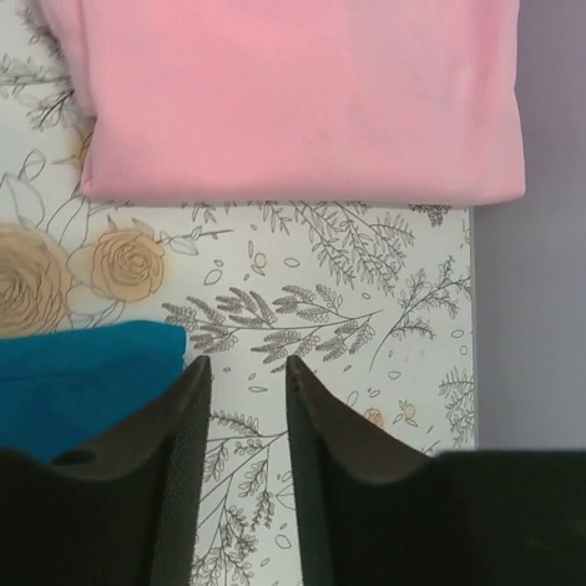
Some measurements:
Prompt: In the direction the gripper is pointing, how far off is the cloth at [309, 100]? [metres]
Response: 0.100m.

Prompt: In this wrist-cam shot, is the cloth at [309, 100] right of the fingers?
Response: Yep.

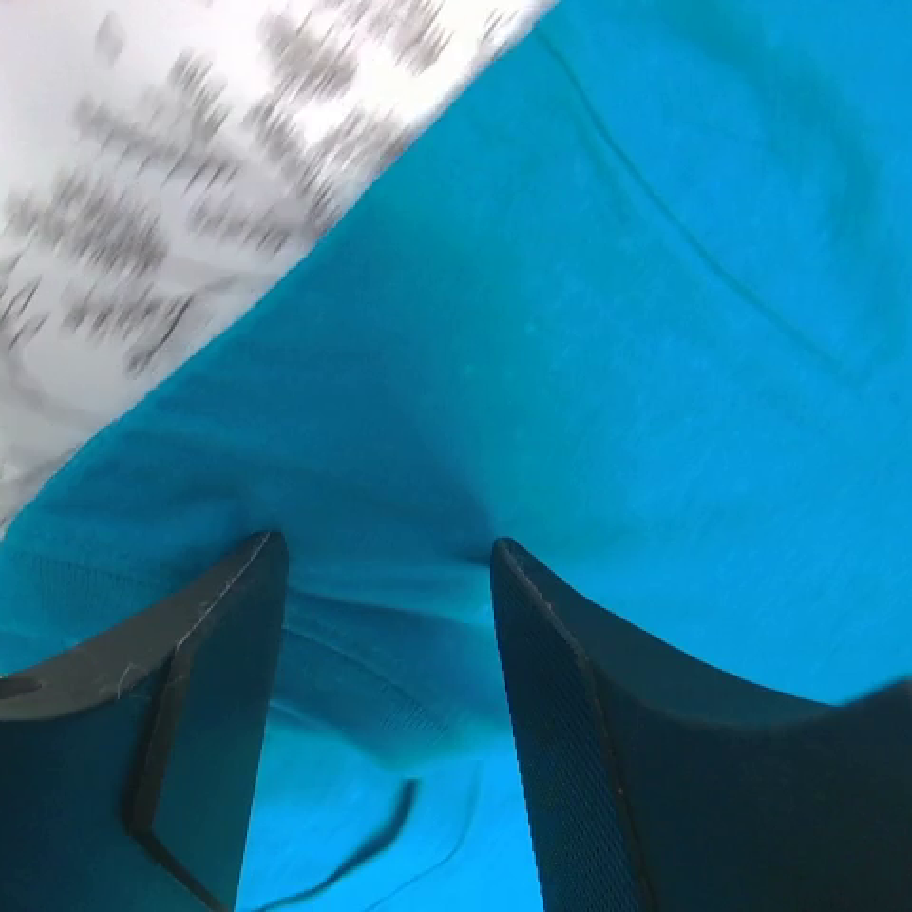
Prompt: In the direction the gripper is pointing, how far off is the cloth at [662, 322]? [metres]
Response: 0.028m.

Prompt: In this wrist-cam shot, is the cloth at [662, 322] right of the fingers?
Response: Yep.

